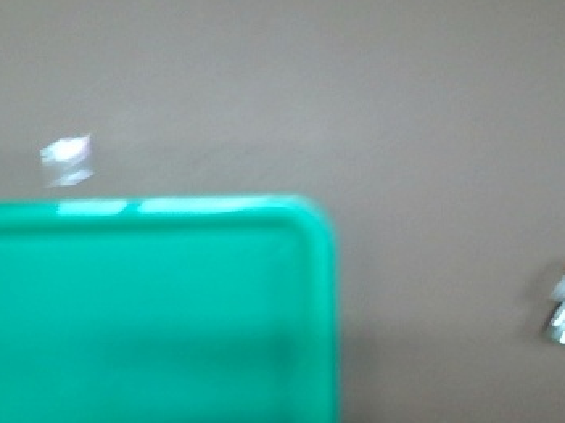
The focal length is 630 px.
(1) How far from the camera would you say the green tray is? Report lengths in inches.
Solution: 19 inches.
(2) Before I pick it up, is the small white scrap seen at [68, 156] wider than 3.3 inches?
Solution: No.
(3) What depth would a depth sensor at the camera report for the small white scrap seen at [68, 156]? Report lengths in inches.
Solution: 18 inches.
